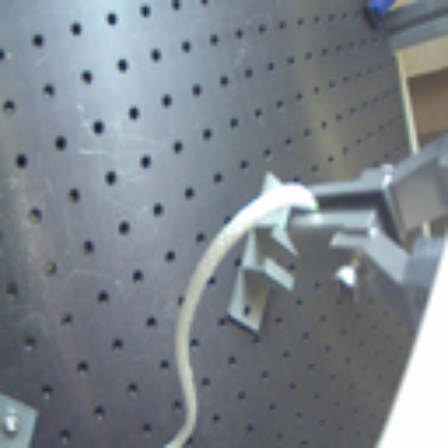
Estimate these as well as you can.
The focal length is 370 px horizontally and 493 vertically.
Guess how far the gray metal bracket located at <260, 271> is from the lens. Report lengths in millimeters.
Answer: 252 mm, roughly.
